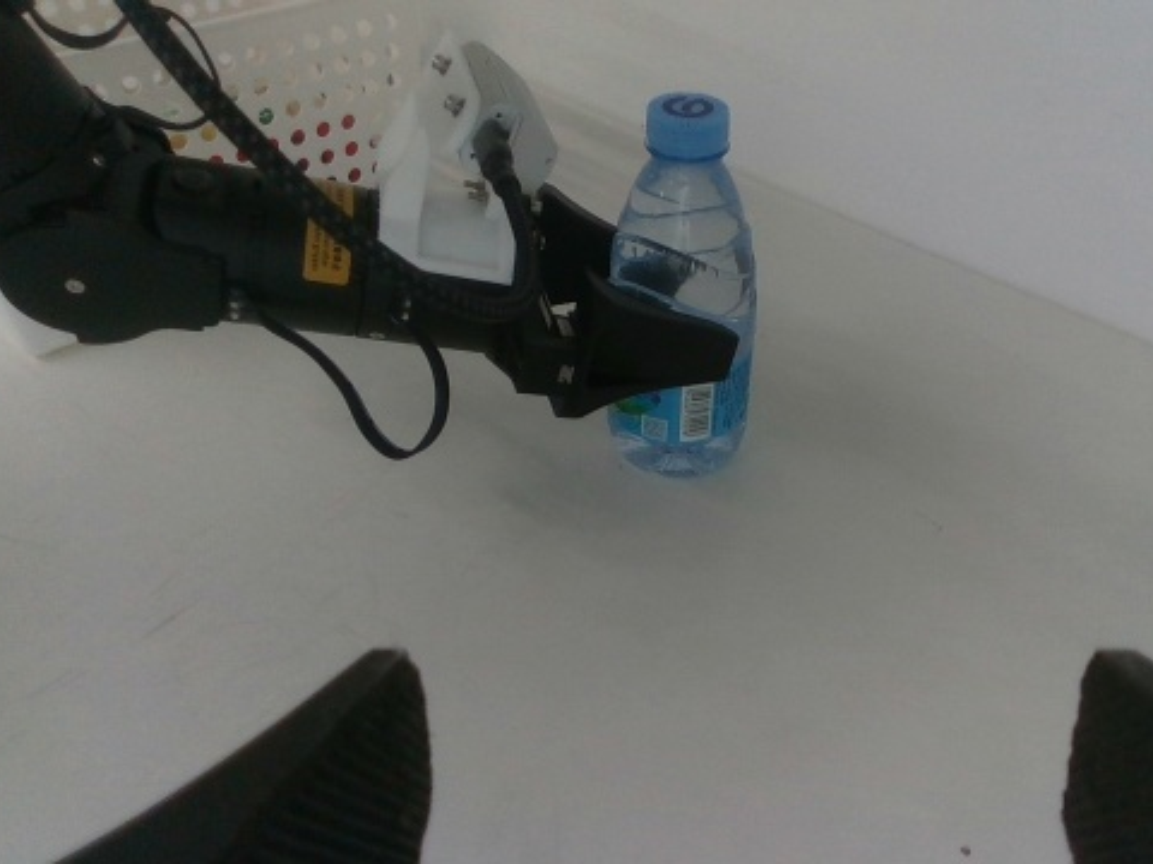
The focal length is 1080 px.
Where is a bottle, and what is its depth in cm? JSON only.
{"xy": [680, 262], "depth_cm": 41.6}
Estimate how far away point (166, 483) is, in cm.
47.2
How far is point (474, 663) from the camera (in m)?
0.41
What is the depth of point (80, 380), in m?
0.53
